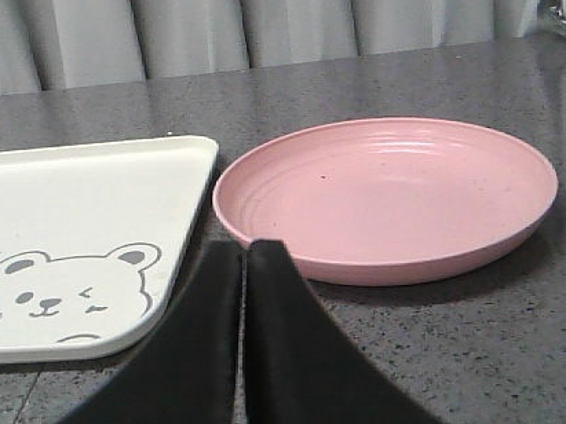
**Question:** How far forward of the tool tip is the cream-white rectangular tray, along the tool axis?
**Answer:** 269 mm

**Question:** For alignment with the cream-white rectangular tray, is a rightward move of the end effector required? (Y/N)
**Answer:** N

